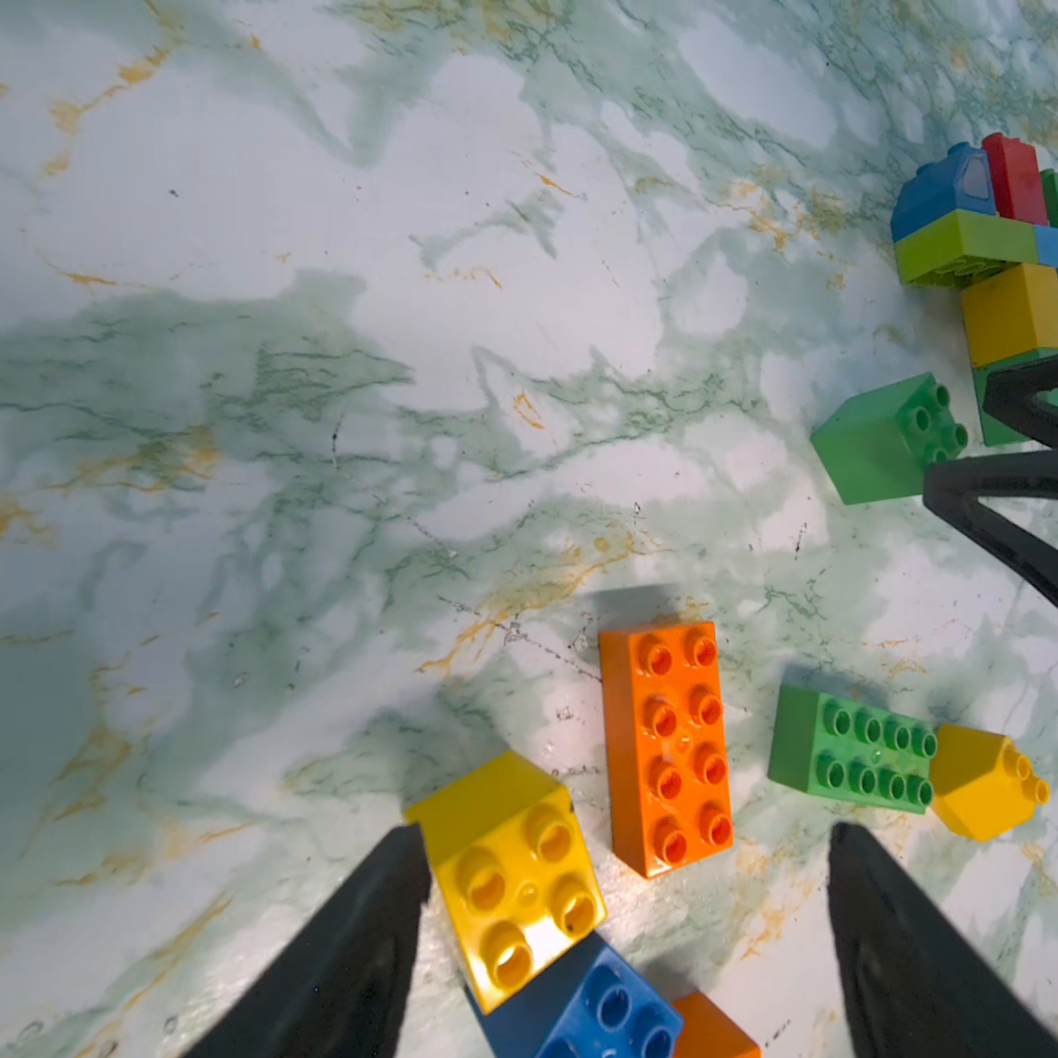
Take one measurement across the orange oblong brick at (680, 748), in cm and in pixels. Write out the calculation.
True size ≈ 3.6 cm
Edge pixels: (609, 755), (725, 745)
Size in pixels = √((725 - 609)² + (755 - 745)²) = 116 px
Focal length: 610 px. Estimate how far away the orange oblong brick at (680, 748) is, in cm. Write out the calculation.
Distance = focal length · true size / size in pixels = 610 · 3.6 / 116 = 18.9 cm
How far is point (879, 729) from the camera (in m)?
0.22
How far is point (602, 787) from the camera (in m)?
0.19
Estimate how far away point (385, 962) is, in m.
0.08
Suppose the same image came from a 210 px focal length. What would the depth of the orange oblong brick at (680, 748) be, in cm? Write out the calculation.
Distance = focal length · true size / size in pixels = 210 · 3.6 / 116 = 6.5 cm
